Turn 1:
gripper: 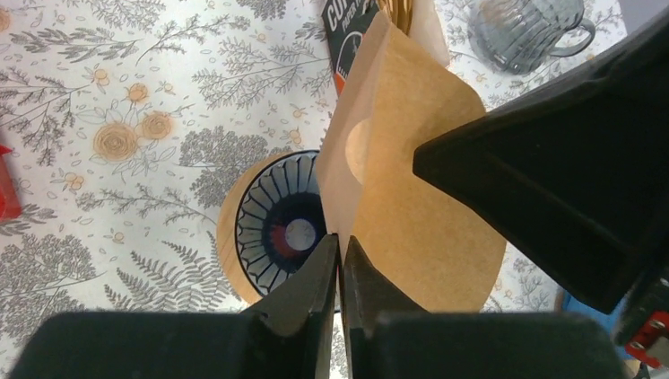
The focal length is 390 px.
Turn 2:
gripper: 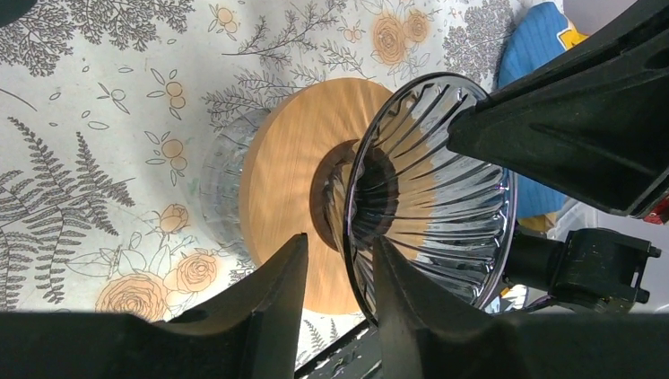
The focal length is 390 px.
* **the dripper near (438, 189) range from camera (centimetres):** 20.9
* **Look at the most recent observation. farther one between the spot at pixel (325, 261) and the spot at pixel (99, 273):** spot at pixel (99, 273)
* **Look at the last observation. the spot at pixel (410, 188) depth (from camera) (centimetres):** 21.1
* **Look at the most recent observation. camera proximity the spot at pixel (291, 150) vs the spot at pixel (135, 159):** spot at pixel (291, 150)
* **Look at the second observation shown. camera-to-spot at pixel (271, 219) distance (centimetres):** 16.9
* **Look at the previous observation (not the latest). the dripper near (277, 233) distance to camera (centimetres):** 27.7
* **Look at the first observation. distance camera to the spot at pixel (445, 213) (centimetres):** 15.5
